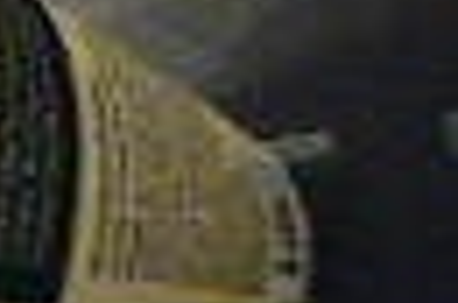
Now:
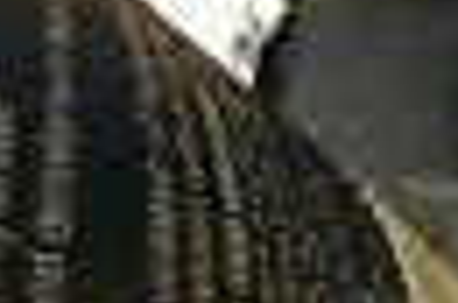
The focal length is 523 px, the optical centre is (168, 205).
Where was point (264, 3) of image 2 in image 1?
out of view
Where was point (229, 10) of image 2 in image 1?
out of view
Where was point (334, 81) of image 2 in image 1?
out of view
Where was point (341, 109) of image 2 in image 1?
out of view
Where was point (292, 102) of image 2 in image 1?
out of view
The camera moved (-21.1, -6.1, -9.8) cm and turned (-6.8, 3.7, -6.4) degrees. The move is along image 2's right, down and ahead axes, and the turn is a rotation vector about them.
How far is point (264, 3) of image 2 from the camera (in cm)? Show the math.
Same point in image 1: out of view, so can't triangulate
Estimated depth ≈ 32.1 cm
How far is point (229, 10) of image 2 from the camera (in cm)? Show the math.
Same point in image 1: out of view, so can't triangulate
Estimated depth ≈ 31.2 cm
